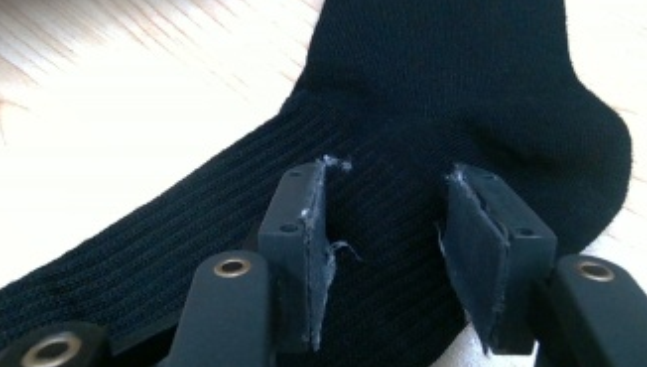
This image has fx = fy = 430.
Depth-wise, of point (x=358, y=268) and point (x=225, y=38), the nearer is point (x=358, y=268).
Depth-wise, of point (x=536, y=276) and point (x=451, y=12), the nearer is point (x=536, y=276).
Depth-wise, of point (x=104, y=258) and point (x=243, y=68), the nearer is point (x=104, y=258).
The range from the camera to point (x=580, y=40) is 14 cm.
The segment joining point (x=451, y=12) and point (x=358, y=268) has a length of 10 cm.
